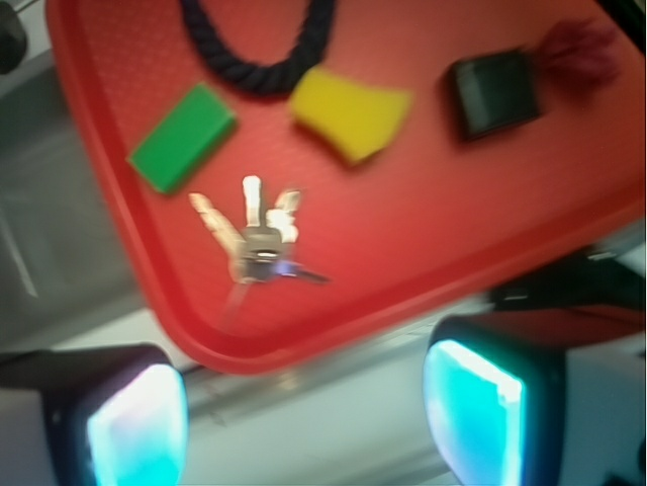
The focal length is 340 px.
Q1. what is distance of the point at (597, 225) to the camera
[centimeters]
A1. It's about 18.8 centimeters away.

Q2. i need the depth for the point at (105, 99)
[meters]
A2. Roughly 0.191 meters.

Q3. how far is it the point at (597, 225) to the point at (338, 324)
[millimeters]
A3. The distance is about 168 millimeters.

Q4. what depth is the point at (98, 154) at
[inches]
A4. Somewhere near 7.1 inches.

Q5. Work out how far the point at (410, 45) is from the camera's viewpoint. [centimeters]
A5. Looks like 19.1 centimeters.

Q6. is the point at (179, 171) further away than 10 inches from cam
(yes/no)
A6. No.

